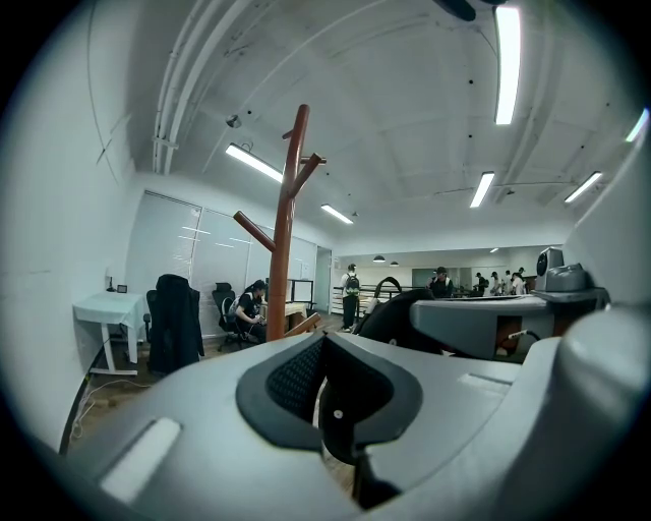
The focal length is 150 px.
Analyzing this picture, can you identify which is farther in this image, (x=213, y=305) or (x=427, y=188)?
(x=427, y=188)

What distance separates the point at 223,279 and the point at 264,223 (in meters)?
1.475

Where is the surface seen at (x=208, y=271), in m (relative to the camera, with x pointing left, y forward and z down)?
(2.035, 2.255, 0.217)

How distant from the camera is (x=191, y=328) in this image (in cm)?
115.1

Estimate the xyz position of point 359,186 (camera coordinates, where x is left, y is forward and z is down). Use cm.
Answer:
(-84.9, 366.8, -184.2)

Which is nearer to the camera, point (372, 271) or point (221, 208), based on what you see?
point (221, 208)

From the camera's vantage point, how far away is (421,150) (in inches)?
88.62

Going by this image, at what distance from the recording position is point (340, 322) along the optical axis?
4.113 metres

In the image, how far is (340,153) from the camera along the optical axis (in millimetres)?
2640

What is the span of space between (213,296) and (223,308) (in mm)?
266

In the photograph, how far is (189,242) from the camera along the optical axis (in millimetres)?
2018

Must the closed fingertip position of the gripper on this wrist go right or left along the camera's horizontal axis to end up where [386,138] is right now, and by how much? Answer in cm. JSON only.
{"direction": "right", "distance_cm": 103.8}

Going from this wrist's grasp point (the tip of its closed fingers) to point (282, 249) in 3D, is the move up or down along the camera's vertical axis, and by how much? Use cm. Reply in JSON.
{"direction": "up", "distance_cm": 6.8}

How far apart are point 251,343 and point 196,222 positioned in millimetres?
2272

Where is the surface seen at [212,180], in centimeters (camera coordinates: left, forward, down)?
(209.6, 225.5, -143.4)

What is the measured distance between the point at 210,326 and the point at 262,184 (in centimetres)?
308.0

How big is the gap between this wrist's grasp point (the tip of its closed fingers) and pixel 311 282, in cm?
294.6

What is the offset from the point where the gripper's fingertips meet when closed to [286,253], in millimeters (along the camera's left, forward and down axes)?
(77, 148, -62)

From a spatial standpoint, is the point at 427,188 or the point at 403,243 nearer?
the point at 427,188

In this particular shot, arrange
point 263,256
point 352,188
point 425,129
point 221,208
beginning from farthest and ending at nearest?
point 352,188, point 263,256, point 221,208, point 425,129

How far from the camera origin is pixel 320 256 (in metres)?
5.181

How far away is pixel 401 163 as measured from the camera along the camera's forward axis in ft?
8.853

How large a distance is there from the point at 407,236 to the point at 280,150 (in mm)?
3870

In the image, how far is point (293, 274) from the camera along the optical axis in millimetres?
3884

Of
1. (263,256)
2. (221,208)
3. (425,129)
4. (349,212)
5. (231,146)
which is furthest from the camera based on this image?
(349,212)

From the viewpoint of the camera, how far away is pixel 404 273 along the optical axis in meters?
4.744

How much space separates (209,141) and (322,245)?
395.6cm
